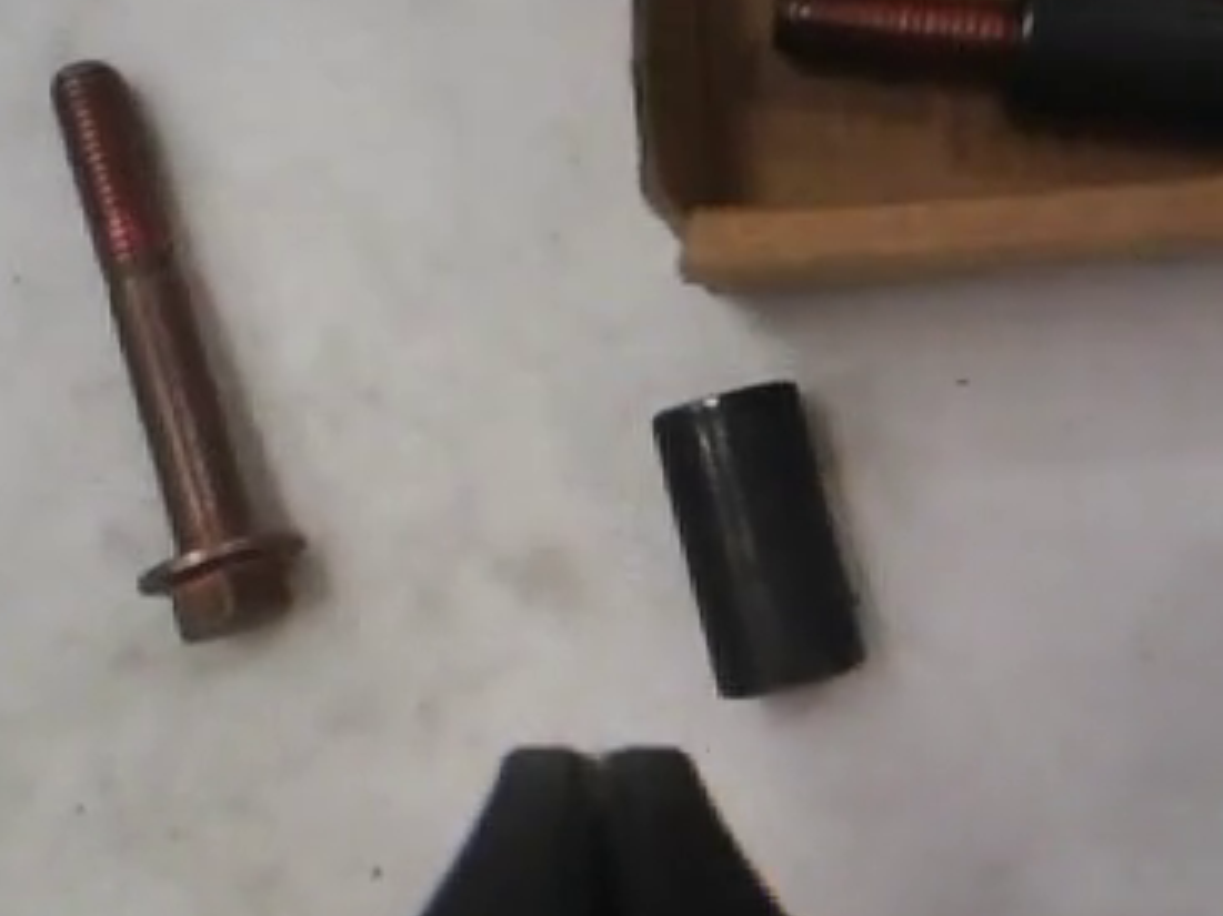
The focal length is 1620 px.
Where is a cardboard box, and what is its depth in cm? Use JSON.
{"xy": [1134, 218], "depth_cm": 15.4}
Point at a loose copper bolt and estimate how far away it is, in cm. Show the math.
Location: (164, 354)
Endpoints: (138, 103), (234, 631)
Span in pixels = sqrt((234 - 138)^2 + (631 - 103)^2) = 537 px
Real span ≈ 7.0 cm
Distance from the camera = focal length * real span / span in pixels = 1620 * 7.0 / 537 = 21.1 cm
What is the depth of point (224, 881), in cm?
20.3
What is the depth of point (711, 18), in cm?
19.8
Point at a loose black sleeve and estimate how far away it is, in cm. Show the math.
Location: (758, 541)
Endpoints: (724, 395), (799, 689)
Span in pixels = sqrt((799 - 724)^2 + (689 - 395)^2) = 303 px
Real span ≈ 3.4 cm
Distance from the camera = focal length * real span / span in pixels = 1620 * 3.4 / 303 = 18.2 cm
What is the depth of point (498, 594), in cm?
20.1
